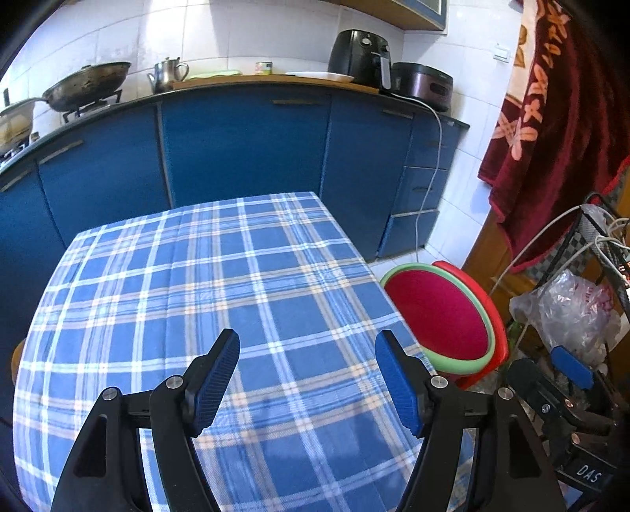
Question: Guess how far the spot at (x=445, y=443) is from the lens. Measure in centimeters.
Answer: 4.6 cm.

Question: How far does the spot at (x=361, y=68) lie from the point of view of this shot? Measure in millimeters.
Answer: 668 mm.

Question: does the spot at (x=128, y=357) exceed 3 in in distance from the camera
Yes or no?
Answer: Yes.

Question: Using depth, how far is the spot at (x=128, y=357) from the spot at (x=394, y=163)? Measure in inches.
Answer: 38.1 in.

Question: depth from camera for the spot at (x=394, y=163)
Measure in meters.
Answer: 0.834 m.

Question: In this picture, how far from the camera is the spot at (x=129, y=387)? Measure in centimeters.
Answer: 17.2 cm.

